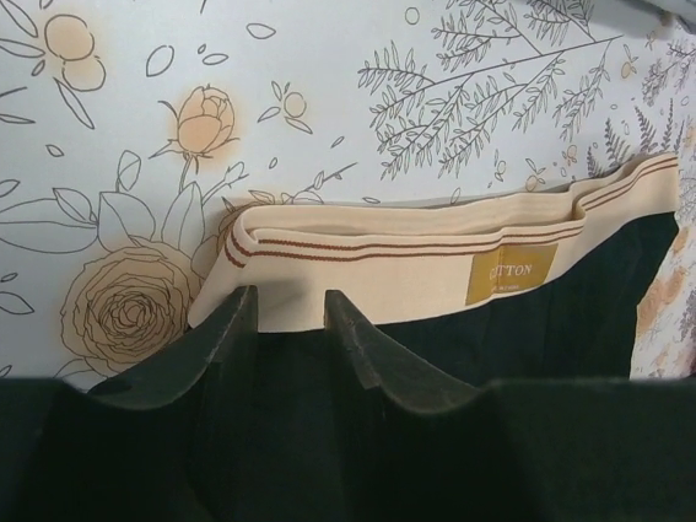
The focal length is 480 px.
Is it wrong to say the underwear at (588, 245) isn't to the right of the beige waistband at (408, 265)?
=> Yes
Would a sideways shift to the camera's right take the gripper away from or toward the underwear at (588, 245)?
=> Toward
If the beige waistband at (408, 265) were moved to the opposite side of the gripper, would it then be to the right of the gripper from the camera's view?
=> No
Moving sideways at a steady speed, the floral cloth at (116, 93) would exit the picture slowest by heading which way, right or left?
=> Right
